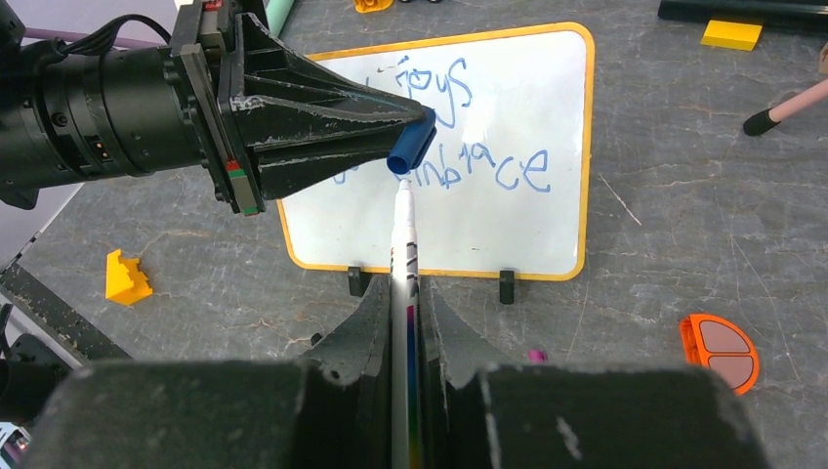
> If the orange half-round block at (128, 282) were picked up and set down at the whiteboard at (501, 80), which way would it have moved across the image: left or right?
right
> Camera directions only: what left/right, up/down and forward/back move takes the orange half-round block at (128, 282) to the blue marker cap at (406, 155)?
339 mm to the right, then 91 mm up, then 320 mm back
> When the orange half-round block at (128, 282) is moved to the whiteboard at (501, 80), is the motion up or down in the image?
up
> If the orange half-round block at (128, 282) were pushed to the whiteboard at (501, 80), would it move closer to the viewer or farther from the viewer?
closer
